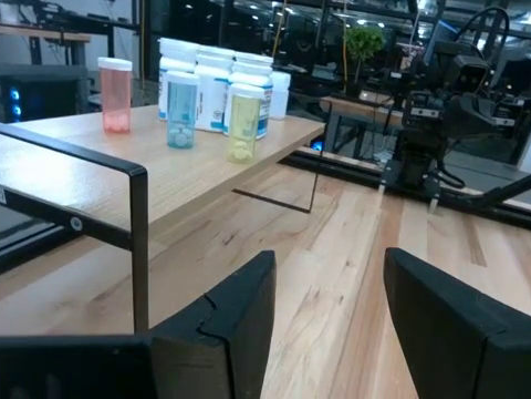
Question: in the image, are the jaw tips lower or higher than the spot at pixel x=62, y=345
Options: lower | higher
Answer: higher

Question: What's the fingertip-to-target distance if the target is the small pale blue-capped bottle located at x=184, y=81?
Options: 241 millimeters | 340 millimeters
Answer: 241 millimeters

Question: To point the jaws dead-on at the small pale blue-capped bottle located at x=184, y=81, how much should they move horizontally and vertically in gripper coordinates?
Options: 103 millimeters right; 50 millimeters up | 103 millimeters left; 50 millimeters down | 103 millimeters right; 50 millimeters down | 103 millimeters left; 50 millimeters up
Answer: 103 millimeters left; 50 millimeters up

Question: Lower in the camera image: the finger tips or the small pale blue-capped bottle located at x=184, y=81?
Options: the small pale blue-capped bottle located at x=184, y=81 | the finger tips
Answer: the finger tips

